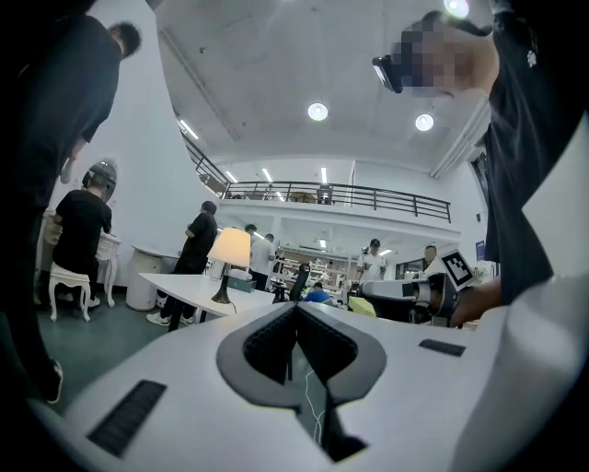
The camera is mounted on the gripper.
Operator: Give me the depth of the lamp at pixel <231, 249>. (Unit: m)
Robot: 0.600 m
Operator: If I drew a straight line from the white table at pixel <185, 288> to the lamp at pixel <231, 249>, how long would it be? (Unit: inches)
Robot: 14.4 in
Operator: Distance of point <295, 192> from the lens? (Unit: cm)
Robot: 439.1 cm
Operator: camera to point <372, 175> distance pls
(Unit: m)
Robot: 3.988 m
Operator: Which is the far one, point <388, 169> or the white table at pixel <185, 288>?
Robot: point <388, 169>
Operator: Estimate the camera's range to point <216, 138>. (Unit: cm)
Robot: 445.0 cm
